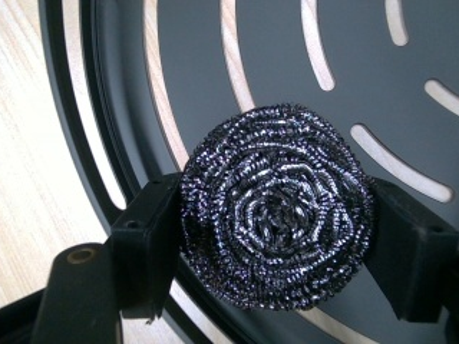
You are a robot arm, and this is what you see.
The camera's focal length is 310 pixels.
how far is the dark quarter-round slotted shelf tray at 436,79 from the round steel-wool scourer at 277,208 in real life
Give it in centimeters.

Roughly 12.6 centimeters.

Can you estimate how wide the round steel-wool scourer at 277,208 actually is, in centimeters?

Roughly 4.7 centimeters.

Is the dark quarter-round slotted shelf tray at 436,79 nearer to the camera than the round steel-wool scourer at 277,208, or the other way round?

The round steel-wool scourer.

